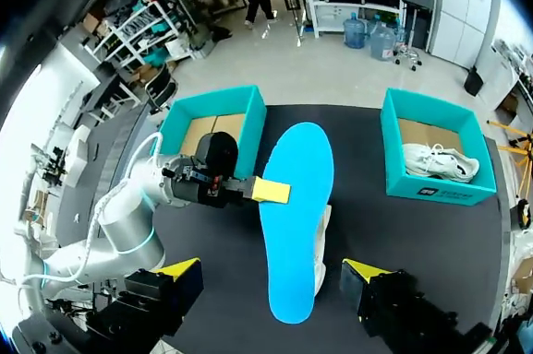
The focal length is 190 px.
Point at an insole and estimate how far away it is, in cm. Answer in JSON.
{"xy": [292, 214], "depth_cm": 22.0}
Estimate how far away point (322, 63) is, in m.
1.783
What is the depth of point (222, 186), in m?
0.243
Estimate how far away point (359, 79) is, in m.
1.595
